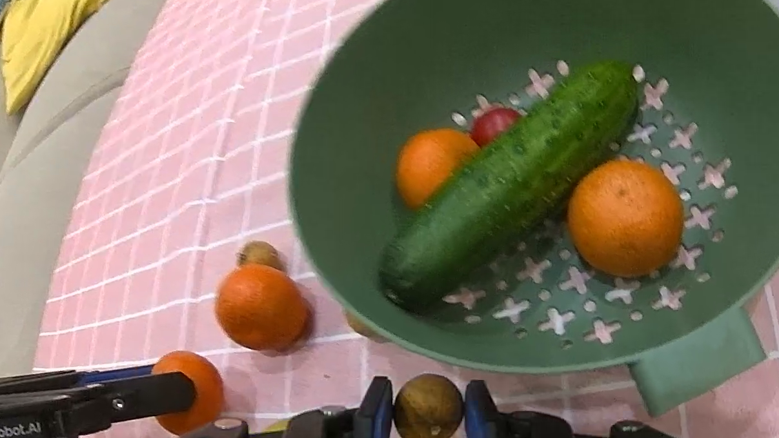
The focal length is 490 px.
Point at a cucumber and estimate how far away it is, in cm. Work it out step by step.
Position in the image: (512, 182)
Edges: (481, 149), (542, 221)
Span in pixels = √((542 - 481)² + (221 - 149)²) = 94 px
Actual span ≈ 3.7 cm
Distance = focal length × actual span / span in pixels = 490 × 3.7 / 94 = 19.3 cm
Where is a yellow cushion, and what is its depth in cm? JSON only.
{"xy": [57, 17], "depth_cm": 80.8}
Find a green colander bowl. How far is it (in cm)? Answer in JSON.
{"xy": [772, 55], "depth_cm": 12.8}
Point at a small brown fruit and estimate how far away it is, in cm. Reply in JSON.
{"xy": [428, 411], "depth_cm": 12.9}
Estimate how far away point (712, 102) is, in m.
0.181
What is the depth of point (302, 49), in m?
0.355
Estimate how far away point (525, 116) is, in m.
0.191
